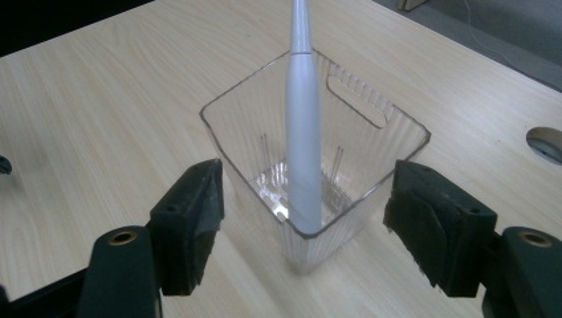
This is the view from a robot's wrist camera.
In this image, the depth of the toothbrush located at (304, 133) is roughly 18.8 centimeters.
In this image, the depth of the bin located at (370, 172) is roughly 21.6 centimeters.
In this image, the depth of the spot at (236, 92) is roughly 19.4 centimeters.
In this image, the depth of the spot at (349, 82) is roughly 18.5 centimeters.
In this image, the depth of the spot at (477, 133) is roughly 30.6 centimeters.
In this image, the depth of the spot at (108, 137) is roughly 31.2 centimeters.
